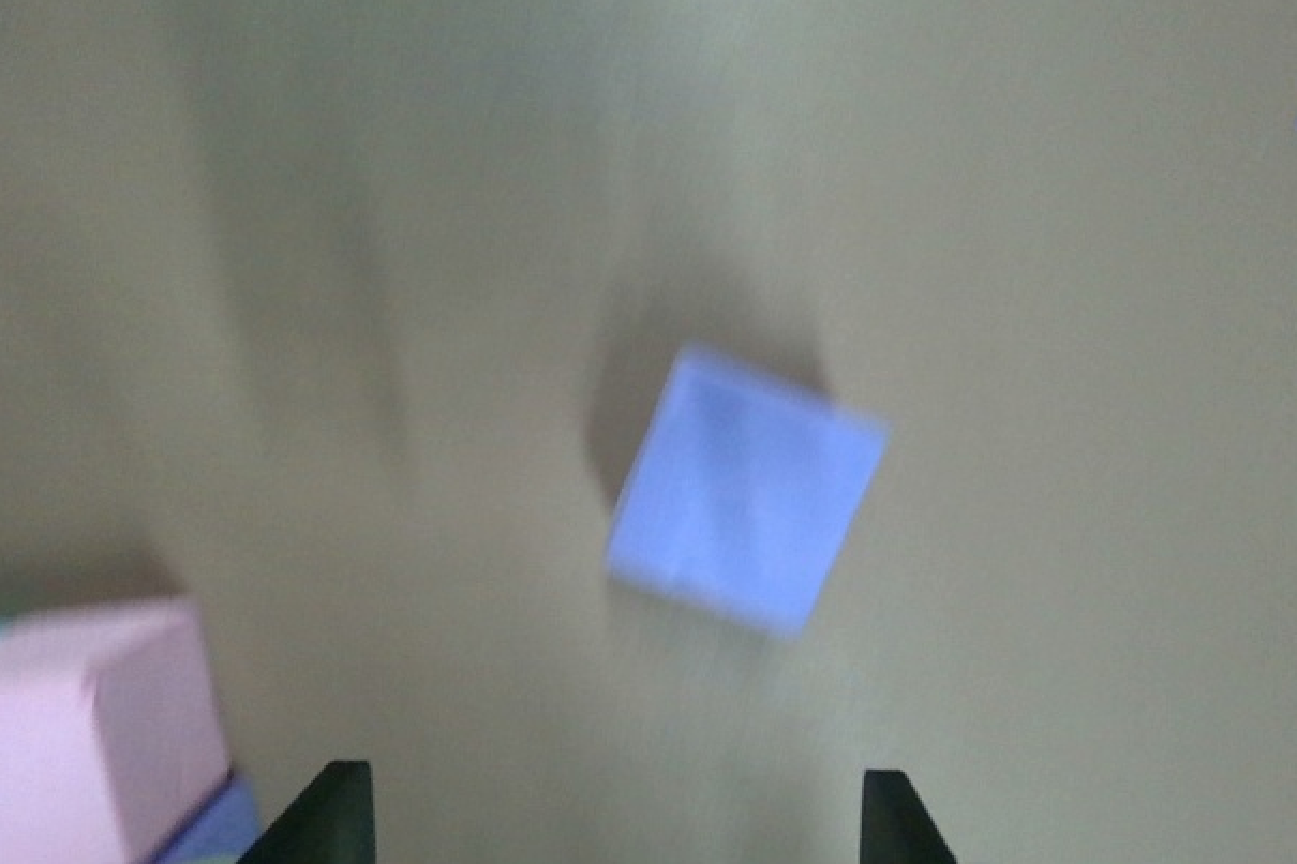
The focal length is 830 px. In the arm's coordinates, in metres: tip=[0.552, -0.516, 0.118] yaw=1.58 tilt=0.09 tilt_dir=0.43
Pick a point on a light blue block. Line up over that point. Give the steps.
Light blue block: at (753, 472)
Where the gripper would land: (629, 619)
Offset right in the picture ≈ 0.036 m
Offset up in the picture ≈ 0.059 m
Picture right, in the arm's axes = (cos(yaw), sin(yaw)) = (cos(1.58), sin(1.58)) = (-0.009, 1.000)
Picture up, in the arm's axes = (-sin(yaw), cos(yaw)) = (-1.000, -0.009)
Move = offset right × picture right + offset up × picture up = 0.036 × (-0.009, 1.000) + 0.059 × (-1.000, -0.009) = (-0.059, 0.035) m
Target = tip + move = (0.552, -0.516) + (-0.059, 0.035) = (0.493, -0.481) m
Length of the move = √((-0.059)² + 0.035²) = 0.069 m
Already lined up (within 0.02 m)? 0.069 ≥ 0.02, so no
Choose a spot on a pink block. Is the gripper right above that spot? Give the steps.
Pink block: at (99, 730)
Where the gripper would land: (629, 619)
Offset right in the picture ≈ -0.149 m
Offset up in the picture ≈ -0.013 m
Picture right, in the arm's axes = (cos(yaw), sin(yaw)) = (cos(1.58), sin(1.58)) = (-0.009, 1.000)
Picture up, in the arm's axes = (-sin(yaw), cos(yaw)) = (-1.000, -0.009)
Move = offset right × picture right + offset up × picture up = -0.149 × (-0.009, 1.000) + (-0.013) × (-1.000, -0.009) = (0.014, -0.149) m
Target = tip + move = (0.552, -0.516) + (0.014, -0.149) = (0.566, -0.665) m
Length of the move = √(0.014² + (-0.149)²) = 0.150 m
Lined up (within 0.02 m)? 0.150 ≥ 0.02, so no
